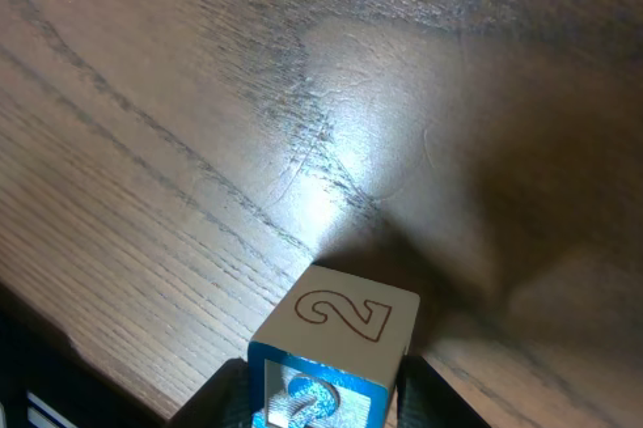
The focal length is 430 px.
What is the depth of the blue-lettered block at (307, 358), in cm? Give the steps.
True size: about 2.9 cm
Edges: (250, 342), (393, 384)
Size in pixels = sqrt((393 - 250)^2 + (384 - 342)^2) = 149 px
Depth = focal length * true size / size in pixels = 430 * 2.9 / 149 = 8.4 cm
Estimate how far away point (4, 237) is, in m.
0.163
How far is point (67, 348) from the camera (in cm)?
18.4
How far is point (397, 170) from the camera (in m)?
0.089
